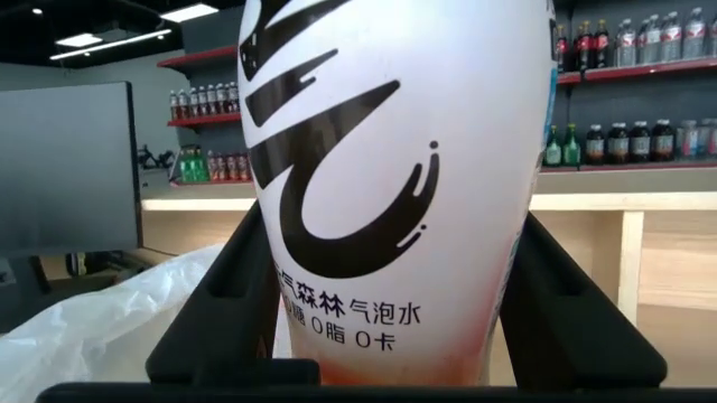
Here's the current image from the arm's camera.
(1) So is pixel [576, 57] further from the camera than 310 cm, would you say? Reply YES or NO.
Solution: NO
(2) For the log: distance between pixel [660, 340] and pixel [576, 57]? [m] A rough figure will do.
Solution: Best guess: 1.60 m.
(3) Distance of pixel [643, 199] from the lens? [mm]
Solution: I'd say 404 mm.
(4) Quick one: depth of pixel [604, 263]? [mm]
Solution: Looks like 488 mm.
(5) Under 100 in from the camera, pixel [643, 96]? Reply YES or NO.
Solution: YES
